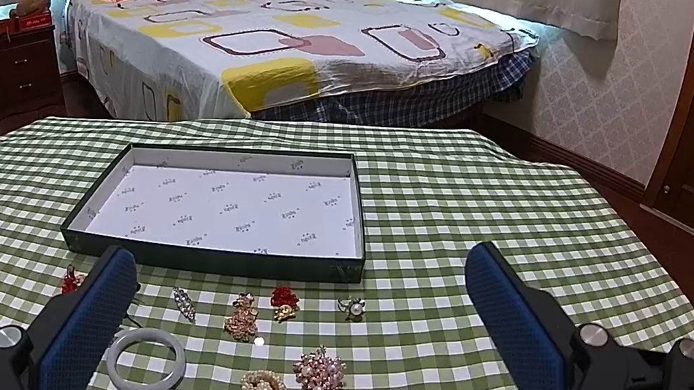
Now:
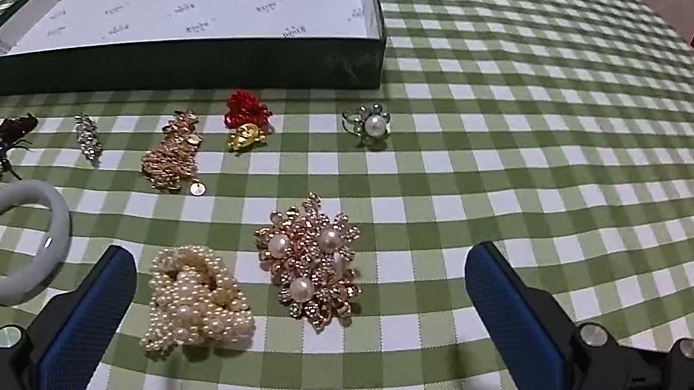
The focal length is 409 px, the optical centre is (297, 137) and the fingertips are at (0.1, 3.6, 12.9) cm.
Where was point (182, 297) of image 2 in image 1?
out of view
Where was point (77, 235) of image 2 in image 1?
[189, 362]
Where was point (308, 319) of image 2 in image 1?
out of view
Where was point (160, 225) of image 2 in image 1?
[240, 359]
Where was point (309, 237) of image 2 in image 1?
[321, 367]
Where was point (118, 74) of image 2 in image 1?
[195, 262]
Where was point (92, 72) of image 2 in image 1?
[176, 258]
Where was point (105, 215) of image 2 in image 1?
[205, 352]
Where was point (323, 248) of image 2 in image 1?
[328, 372]
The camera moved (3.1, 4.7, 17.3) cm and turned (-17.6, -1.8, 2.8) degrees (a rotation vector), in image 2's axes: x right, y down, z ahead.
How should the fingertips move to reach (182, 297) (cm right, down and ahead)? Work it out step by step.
Match in image 1: out of view, so can't triangulate
Depth ≈ 12.9 cm
Right of the camera ≈ -3.9 cm
Down from the camera ≈ 5.5 cm
From the fingertips = (right, down, depth) - fingertips = (-3.9, 5.5, 12.9) - (0.1, 3.6, 12.9) = (-4.0, 1.9, 0.0) cm
Between the fingers? maybe
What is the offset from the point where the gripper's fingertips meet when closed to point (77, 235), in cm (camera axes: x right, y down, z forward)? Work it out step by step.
Match in image 1: (189, 362)
Lens distortion: noticeable, but triangulation still works here
With the camera's turn undone = (189, 362) rotated by (17.6, 1.8, -2.8) degrees = (221, 221)
Parallax in x = 221 - 77 = 144 px
Pixels from centre = 221 - 297 = -76 px
Depth = (focal length · move right - pixels from centre · move ahead) / parallax = (409 · 3.1 - (-76) · 17.3) / 144 = (1267.9 - (-1314.8)) / 144 = 2582.7 / 144 = 17.9 cm
Right of the camera ≈ -11.0 cm
Down from the camera ≈ 4.9 cm
From the fingertips = (right, down, depth) - fingertips = (-11.0, 4.9, 17.9) - (0.1, 3.6, 12.9) = (-11.1, 1.3, 5.0) cm
Between the fingers? no
